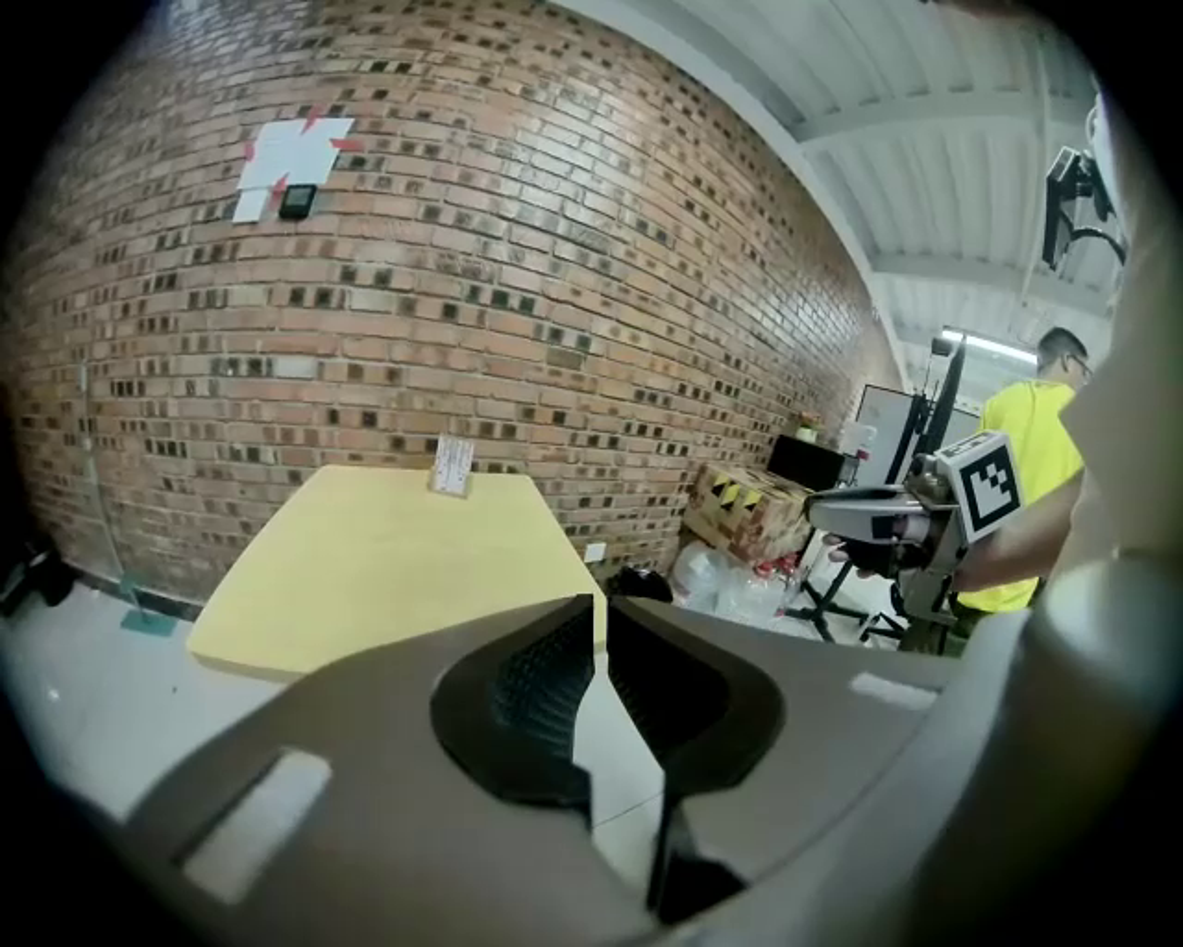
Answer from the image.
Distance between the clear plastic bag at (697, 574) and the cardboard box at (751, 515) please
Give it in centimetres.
Around 38.8 cm.
